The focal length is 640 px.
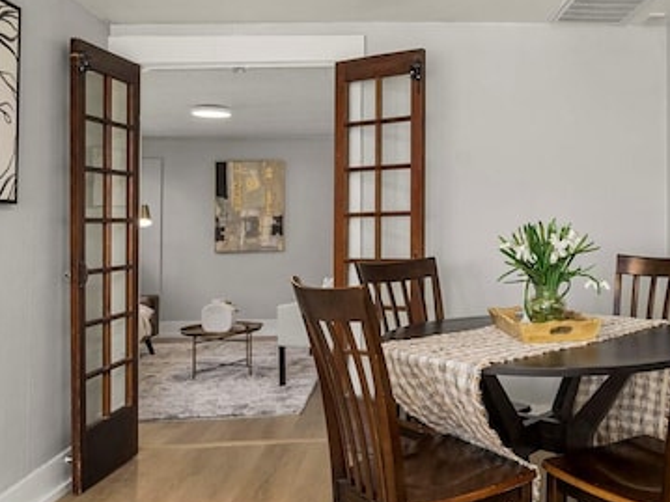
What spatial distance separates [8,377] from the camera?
2.79 m

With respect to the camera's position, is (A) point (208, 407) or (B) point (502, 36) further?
(A) point (208, 407)

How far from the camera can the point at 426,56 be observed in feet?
11.8

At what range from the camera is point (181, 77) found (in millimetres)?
5054

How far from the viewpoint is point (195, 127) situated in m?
7.40

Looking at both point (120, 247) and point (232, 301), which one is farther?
point (232, 301)

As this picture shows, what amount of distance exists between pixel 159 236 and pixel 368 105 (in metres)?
5.02

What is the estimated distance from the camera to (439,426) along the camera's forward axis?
213 centimetres

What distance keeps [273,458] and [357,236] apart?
4.34 ft

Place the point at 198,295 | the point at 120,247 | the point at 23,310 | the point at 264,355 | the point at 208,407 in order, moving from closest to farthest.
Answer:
the point at 23,310, the point at 120,247, the point at 208,407, the point at 264,355, the point at 198,295

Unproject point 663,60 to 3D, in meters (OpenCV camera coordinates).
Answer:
(1.90, -1.10, 3.57)

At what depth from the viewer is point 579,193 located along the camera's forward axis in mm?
3593

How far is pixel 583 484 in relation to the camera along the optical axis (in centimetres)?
179

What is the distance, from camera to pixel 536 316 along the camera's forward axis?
7.43 ft

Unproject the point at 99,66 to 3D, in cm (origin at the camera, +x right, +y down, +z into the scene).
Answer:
(-116, -91, 319)

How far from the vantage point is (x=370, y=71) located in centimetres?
352

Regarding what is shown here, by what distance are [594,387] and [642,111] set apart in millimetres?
1970

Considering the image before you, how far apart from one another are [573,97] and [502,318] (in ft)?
5.95

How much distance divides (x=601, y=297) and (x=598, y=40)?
148cm

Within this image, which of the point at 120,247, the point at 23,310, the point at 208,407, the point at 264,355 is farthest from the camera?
the point at 264,355

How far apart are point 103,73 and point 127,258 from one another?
99 centimetres

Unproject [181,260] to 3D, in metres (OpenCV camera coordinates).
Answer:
(-1.90, 0.11, 8.08)

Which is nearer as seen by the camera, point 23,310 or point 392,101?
point 23,310
